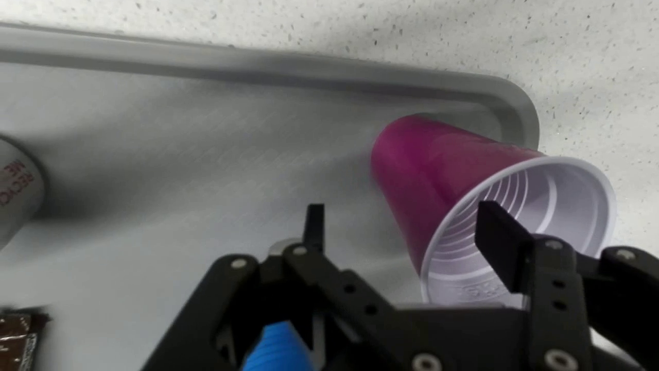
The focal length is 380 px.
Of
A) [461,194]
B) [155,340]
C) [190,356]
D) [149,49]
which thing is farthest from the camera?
[155,340]

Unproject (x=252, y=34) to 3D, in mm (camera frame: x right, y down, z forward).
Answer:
(-44, -84, 210)

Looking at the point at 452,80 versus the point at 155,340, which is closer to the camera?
the point at 452,80

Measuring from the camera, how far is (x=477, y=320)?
9.2cm

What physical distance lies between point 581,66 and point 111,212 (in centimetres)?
33.1

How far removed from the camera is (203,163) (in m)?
0.24

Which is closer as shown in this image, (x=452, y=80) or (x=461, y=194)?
(x=461, y=194)

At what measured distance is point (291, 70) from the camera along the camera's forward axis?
222 millimetres

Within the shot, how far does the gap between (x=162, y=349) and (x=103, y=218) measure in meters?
0.19

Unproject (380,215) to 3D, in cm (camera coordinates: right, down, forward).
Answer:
(3.7, 2.3, 28.4)

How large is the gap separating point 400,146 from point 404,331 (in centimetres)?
15.2

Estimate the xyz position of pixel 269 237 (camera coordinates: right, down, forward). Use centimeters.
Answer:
(-4.5, 3.7, 27.1)

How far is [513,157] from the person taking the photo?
151 millimetres

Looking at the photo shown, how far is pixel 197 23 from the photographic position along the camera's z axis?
20.2 centimetres

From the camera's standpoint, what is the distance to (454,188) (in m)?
0.15

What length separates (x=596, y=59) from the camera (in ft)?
0.87

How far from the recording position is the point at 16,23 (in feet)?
0.60

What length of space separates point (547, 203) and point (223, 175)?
0.610 feet

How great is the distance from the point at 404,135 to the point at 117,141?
0.553ft

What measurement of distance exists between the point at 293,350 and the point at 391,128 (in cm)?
14.7

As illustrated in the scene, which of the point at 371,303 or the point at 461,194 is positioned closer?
the point at 371,303

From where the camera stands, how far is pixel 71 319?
0.883 ft

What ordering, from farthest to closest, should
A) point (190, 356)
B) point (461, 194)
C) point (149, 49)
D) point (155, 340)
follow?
point (155, 340), point (149, 49), point (461, 194), point (190, 356)
